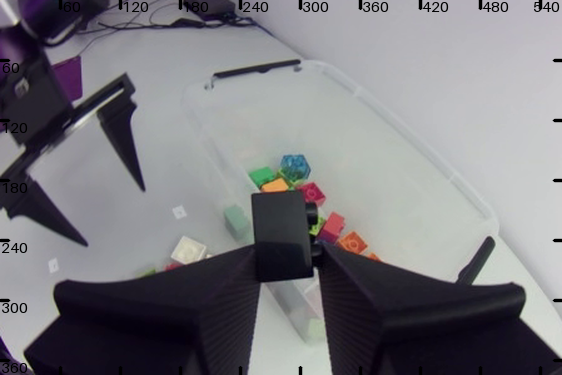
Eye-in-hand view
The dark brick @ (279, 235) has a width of 0.021 m.
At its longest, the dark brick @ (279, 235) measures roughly 0.034 m.
